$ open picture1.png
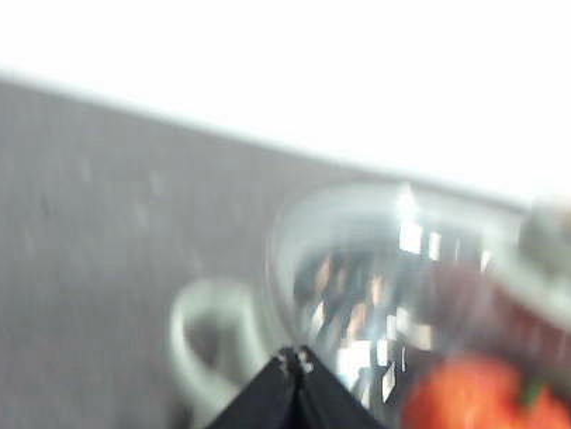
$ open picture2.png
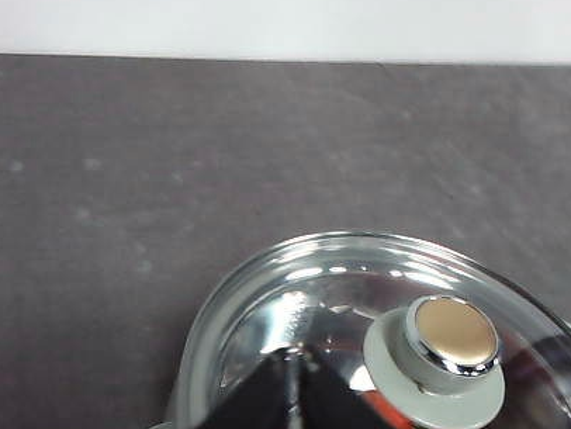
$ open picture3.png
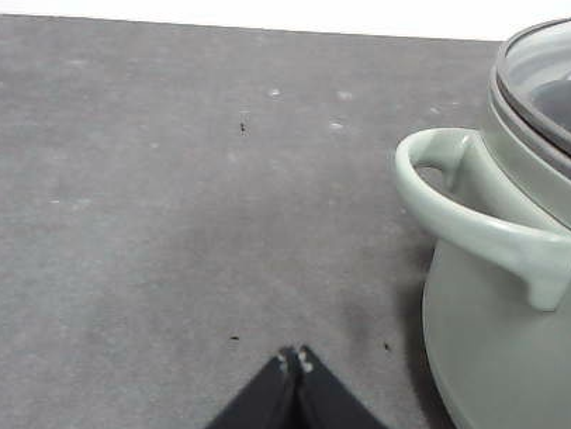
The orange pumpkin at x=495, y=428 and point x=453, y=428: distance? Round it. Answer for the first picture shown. 2 cm
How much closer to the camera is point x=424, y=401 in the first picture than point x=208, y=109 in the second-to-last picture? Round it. 43 cm
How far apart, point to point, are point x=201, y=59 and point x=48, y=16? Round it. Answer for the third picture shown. 22 cm
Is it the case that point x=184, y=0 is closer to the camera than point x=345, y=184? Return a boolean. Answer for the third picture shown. False
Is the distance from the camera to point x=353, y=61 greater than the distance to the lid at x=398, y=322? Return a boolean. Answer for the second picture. True
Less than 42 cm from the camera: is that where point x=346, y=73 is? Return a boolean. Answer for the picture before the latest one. False
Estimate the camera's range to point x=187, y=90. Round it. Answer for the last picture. 57 cm
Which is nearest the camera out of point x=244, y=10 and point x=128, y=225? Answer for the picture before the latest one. Point x=128, y=225
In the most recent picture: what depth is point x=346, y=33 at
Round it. 76 cm
